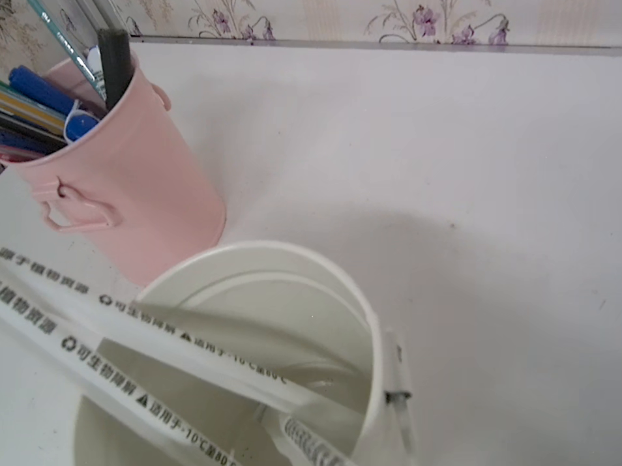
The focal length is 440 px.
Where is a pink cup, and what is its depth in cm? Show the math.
Position in the image: (124, 182)
Endpoints: (76, 232), (188, 146)
Size in pixels = sqrt((188 - 76)^2 + (232 - 146)^2) = 141 px
True size ≈ 8.4 cm
Depth = focal length * true size / size in pixels = 440 * 8.4 / 141 = 26.2 cm
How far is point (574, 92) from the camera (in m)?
0.292
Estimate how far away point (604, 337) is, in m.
0.209
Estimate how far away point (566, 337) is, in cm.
21.4
